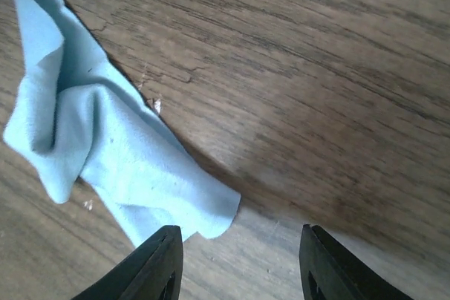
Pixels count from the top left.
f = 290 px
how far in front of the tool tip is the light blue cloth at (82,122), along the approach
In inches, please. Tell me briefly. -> The light blue cloth: 1.5 inches.
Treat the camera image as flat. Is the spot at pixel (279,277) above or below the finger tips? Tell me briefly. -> The spot at pixel (279,277) appears below the finger tips in the camera image.
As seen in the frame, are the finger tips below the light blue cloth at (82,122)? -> Yes.
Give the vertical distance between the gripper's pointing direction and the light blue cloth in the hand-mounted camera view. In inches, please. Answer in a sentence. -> I'd say 1.1 inches up.
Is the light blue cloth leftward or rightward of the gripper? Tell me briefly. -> Left, no doubt.
